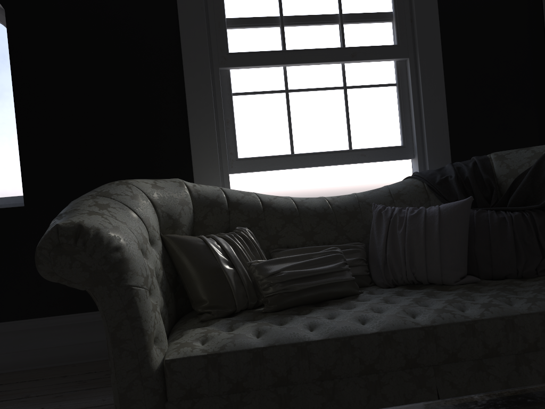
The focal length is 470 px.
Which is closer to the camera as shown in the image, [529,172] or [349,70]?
[529,172]

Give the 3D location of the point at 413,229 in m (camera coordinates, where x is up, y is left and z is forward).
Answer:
(-0.08, -0.73, 2.45)

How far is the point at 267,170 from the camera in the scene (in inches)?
130

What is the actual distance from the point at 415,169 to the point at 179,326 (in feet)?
7.09

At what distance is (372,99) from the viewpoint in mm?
3440

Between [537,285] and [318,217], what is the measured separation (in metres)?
1.15

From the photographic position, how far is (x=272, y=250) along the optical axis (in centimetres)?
260

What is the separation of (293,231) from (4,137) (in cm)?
232

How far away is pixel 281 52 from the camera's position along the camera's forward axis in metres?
3.27

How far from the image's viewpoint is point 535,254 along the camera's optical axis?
7.86 feet

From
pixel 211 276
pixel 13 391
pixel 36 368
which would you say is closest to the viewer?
pixel 211 276

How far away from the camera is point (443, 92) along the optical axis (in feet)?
11.1

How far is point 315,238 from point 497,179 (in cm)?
111

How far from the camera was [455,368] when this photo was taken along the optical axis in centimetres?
180

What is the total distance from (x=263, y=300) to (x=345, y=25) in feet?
7.16

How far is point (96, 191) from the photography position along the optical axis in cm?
211

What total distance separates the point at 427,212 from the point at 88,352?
2355 millimetres

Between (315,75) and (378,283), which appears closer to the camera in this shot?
(378,283)

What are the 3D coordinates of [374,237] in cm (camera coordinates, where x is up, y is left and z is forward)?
(-13, -56, 261)

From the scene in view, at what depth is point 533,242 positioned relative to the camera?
2.40 metres

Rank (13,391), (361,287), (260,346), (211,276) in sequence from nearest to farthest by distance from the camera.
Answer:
(260,346)
(211,276)
(361,287)
(13,391)

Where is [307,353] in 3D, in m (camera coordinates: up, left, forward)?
(-0.51, -0.13, 1.73)
